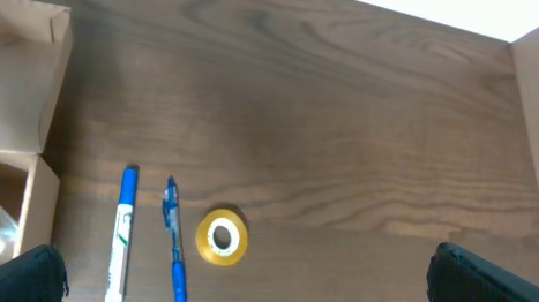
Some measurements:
Would the gripper still be short of the yellow tape roll seen at (222, 218) after advancing 60 centimetres in the direction it points? Answer yes or no.

No

How far does the marker seen at (125, 210) sit from the gripper fingertips?

The marker seen at (125, 210) is located 31.4 centimetres from the end effector's fingertips.

In 3D, how far are the fingertips from the blue pen seen at (171, 208)?

From the fingertips, the distance to the blue pen seen at (171, 208) comes to 32.1 centimetres.

The yellow tape roll seen at (222, 218), relative to the gripper: left side or right side?

The lateral correction needed for the yellow tape roll seen at (222, 218) is to the left.

